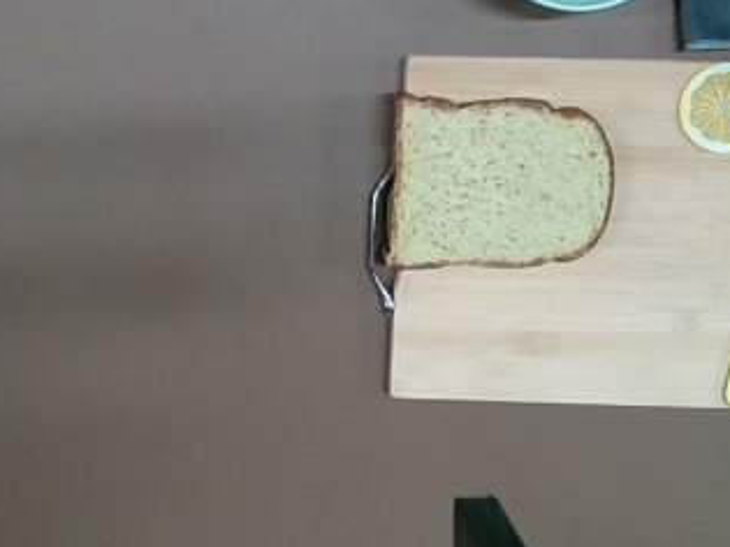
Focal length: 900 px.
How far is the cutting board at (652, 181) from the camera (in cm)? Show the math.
Real span ≈ 23.3 cm
Edge pixels: (645, 403), (656, 60)
Span in pixels = √((656 − 645)² + (403 − 60)²) = 343 px
Depth = focal length × real span ÷ span in pixels = 900 × 23.3 ÷ 343 = 61.1 cm
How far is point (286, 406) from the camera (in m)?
0.637
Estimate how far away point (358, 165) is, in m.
0.599
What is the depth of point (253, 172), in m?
0.603
